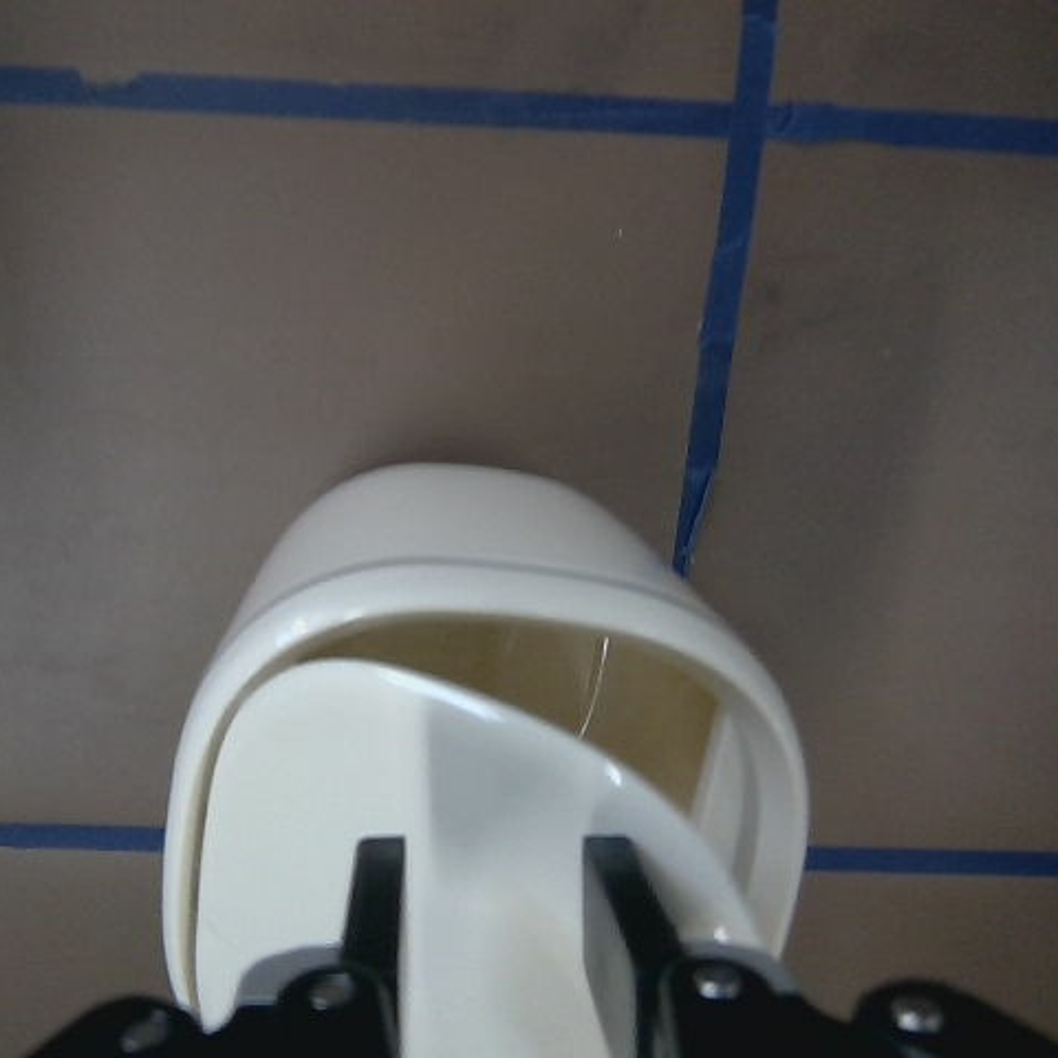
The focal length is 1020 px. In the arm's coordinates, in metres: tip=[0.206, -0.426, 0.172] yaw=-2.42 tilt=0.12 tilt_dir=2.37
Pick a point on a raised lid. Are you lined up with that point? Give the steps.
Raised lid: pixel (468, 774)
Where the gripper would land: (490, 861)
Error right in the image: about -0.004 m
Error up in the image: about 0.015 m
Image right, in the arm's axes = (cos(yaw), sin(yaw)) = (cos(-2.42), sin(-2.42)) = (-0.751, -0.661)
Image up, in the arm's axes = (-sin(yaw), cos(yaw)) = (0.661, -0.751)
Move = error right * image right + error up * image up = -0.004 * (-0.751, -0.661) + 0.015 * (0.661, -0.751) = (0.013, -0.009) m
New position = tip + move = (0.206, -0.426) + (0.013, -0.009) = (0.219, -0.435) m
Distance to move = sqrt(0.013^2 + (-0.009)^2) = 0.016 m
Lined up (within 0.02 m)? 0.016 < 0.02, so yes
